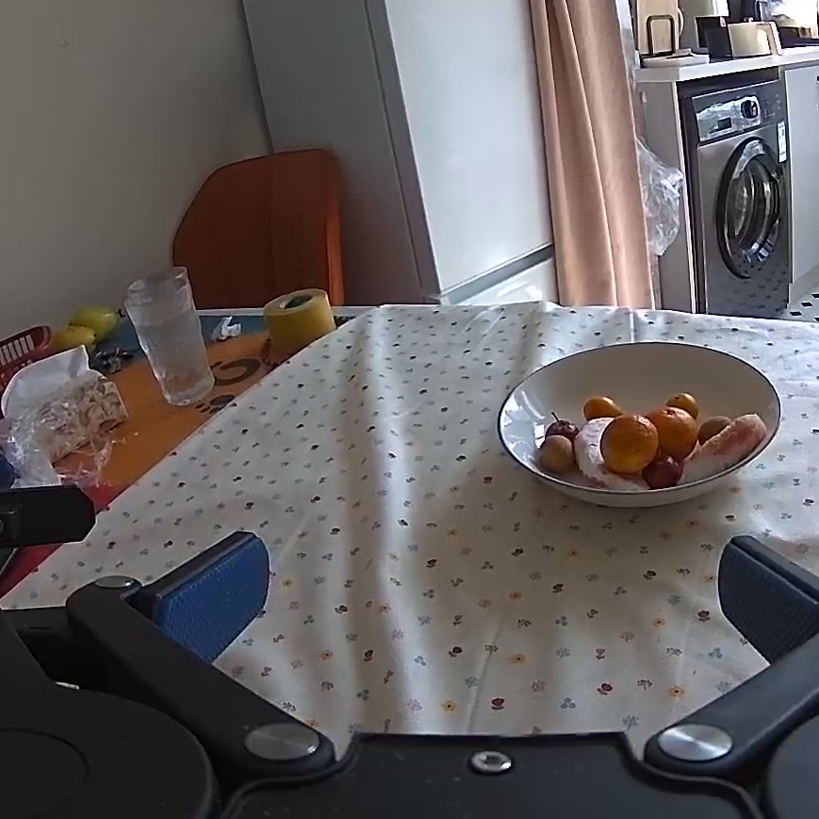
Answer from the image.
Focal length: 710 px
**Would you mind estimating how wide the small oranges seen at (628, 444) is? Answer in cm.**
3.8 centimeters

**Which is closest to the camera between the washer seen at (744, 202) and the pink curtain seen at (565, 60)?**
the pink curtain

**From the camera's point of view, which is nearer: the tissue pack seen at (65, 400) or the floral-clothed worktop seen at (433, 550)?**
the floral-clothed worktop

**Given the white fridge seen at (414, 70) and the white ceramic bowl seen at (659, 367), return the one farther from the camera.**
the white fridge

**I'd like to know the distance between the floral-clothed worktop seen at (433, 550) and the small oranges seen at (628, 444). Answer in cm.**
14.6 centimeters

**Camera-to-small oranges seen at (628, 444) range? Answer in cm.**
44.9 centimeters

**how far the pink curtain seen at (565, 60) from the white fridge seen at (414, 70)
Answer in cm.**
36.2 centimeters

